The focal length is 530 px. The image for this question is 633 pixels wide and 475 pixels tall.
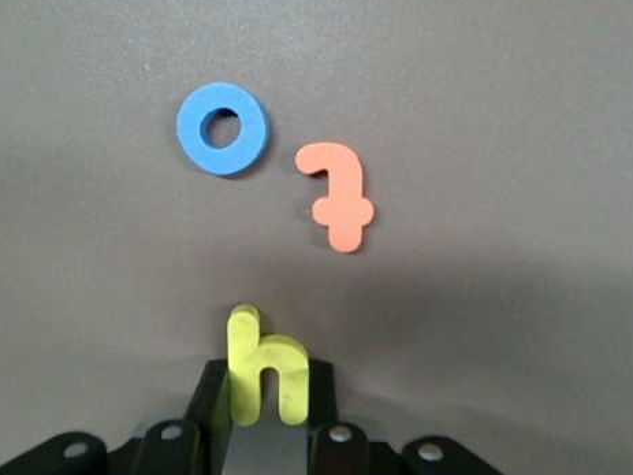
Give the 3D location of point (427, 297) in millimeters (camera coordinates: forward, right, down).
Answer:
(155, 32, 17)

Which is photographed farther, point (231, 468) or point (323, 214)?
point (231, 468)

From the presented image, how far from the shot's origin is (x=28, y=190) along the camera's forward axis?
15.7 cm

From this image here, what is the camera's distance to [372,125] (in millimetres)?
148

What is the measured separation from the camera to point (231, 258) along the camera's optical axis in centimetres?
15.6

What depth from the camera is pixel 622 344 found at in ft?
0.50

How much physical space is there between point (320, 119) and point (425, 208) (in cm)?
3.9

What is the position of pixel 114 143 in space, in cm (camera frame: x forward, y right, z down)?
(15.3, -6.0, -2.8)

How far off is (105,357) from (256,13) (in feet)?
0.37

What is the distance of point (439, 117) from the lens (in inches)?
5.75

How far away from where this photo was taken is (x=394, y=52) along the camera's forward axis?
0.473ft

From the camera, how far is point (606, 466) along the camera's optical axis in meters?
0.16

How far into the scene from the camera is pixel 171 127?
0.15 meters

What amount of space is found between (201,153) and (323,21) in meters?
0.05

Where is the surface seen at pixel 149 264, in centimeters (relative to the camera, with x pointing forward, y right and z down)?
(15.8, -5.0, 0.8)

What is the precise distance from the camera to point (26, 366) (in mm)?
165

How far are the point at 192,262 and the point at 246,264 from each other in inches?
0.65

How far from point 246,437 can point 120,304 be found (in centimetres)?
5.6

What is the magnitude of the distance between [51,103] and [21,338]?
0.241ft
